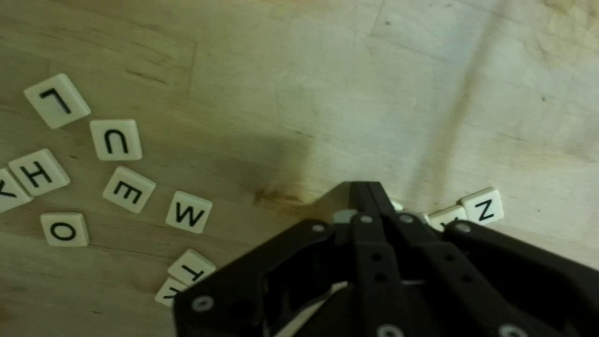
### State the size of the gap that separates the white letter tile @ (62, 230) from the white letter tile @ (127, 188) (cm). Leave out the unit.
1.7

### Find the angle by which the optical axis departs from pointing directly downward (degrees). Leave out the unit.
24

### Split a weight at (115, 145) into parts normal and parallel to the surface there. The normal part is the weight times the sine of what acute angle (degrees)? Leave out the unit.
88

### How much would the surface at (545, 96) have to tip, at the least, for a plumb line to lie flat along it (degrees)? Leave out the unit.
90

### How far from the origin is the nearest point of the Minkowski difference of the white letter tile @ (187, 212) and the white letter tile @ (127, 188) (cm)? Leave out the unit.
1.0

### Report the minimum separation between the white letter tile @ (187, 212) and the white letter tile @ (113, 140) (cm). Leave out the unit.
2.3

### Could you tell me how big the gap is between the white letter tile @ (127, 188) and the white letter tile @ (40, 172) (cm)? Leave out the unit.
1.5

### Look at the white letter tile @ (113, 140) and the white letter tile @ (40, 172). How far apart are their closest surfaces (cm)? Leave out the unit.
2.0

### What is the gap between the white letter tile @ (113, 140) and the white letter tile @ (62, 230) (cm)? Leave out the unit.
3.4

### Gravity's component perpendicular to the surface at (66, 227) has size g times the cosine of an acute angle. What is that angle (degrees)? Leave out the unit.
2

